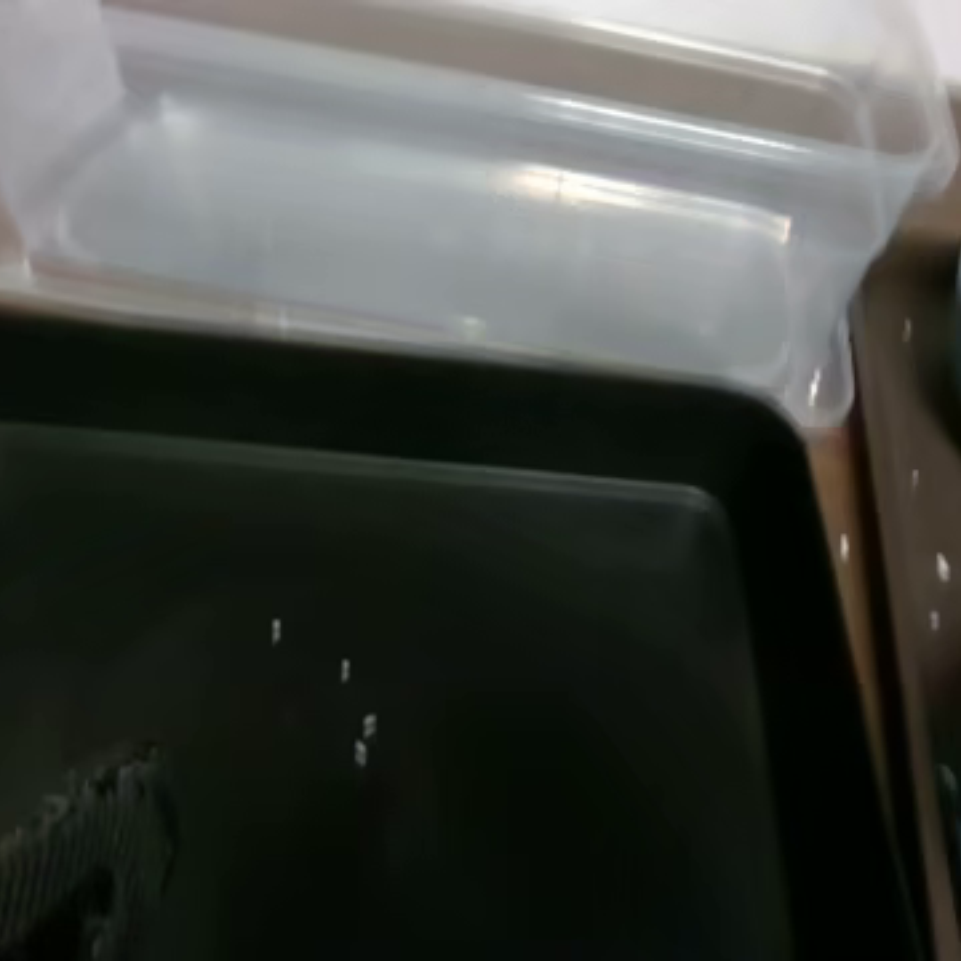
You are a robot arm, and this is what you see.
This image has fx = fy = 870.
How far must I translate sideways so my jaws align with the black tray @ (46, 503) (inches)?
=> Left 6.0 inches.
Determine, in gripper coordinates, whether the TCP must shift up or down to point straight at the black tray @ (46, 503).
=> Down.
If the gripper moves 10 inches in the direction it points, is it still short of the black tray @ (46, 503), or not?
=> No.
